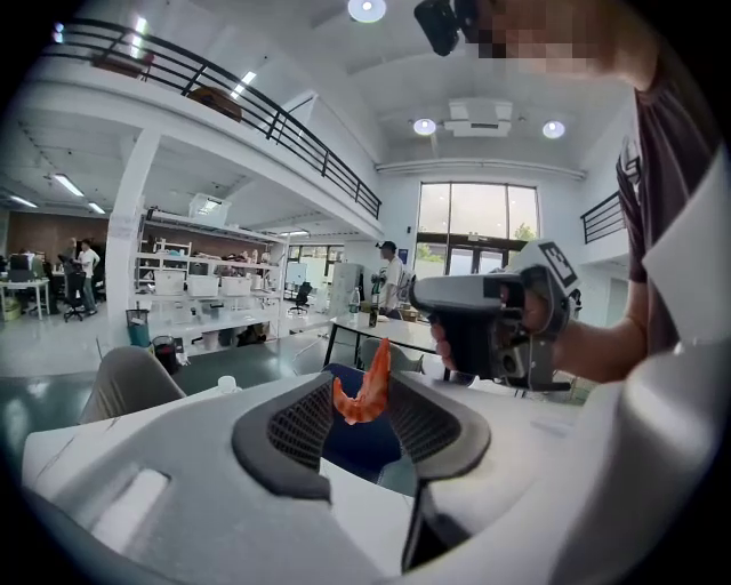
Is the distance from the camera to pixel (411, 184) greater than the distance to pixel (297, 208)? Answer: yes
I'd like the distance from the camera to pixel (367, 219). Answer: 4.17m
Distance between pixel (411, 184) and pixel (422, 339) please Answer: 5.19m
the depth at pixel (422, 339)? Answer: 1.27m
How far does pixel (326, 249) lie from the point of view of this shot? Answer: 6.29m
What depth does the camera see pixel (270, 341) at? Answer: 2.45m
